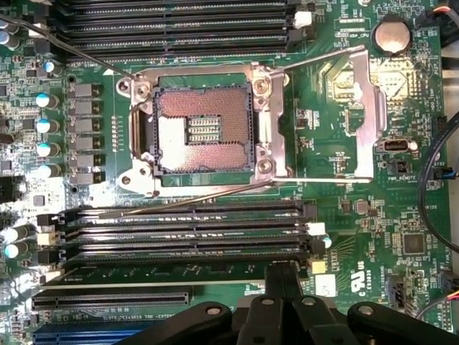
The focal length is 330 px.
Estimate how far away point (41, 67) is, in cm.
19.6
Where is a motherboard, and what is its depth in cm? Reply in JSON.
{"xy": [289, 101], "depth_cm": 19.5}
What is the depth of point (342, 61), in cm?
19.5
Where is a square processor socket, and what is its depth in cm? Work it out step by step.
Pixel: (202, 125)
Edge pixels: (154, 132), (252, 127)
Size in the image = √((252 - 154)² + (132 - 127)²) = 98 px
Actual size ≈ 5.8 cm
Depth = focal length · actual size / size in the image = 330 · 5.8 / 98 = 19.5 cm
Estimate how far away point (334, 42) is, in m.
0.195
